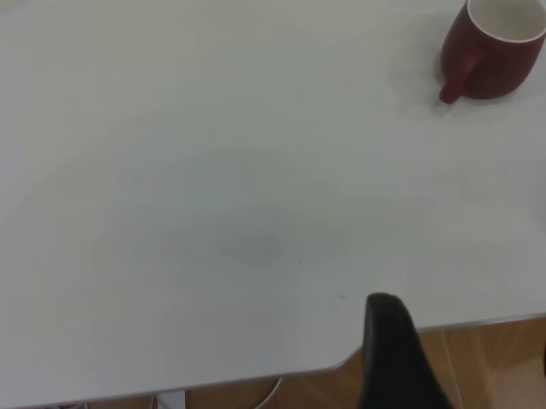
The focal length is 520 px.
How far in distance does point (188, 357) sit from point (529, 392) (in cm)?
133.9

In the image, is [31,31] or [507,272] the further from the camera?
[31,31]

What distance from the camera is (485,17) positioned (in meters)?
0.52

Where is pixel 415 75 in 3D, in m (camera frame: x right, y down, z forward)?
(0.153, -0.152, 0.590)

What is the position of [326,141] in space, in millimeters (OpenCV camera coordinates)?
(50, -73, 553)

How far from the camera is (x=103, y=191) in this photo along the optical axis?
530 millimetres

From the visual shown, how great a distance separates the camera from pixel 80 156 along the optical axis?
0.55 m

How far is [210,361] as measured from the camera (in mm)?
458

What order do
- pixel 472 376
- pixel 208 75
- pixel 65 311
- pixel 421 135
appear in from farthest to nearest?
pixel 472 376
pixel 208 75
pixel 421 135
pixel 65 311

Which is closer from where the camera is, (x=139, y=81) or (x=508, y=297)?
(x=508, y=297)

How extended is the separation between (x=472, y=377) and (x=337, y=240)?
1.20 metres

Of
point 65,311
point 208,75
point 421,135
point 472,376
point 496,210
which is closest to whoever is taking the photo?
point 65,311

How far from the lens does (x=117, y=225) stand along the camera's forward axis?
514 mm

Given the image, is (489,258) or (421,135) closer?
(489,258)

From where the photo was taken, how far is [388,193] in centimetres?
52.6

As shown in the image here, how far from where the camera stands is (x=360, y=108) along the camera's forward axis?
0.57 meters

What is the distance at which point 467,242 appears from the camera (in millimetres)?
503

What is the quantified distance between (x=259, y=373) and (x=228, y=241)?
0.13 metres

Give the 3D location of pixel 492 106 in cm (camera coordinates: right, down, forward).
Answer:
(23.1, -11.3, 57.0)

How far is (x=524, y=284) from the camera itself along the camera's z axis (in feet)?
1.59

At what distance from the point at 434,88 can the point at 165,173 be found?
1.013ft

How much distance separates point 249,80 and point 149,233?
209 mm

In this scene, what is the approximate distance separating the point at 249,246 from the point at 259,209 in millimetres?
41
